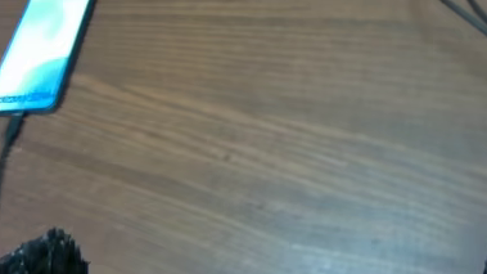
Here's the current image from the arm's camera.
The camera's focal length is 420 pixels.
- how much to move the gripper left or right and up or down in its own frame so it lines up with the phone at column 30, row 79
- Shift 24.5 centimeters to the left and 7.1 centimeters down.
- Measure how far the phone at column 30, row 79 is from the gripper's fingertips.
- It's 38.9 centimeters.
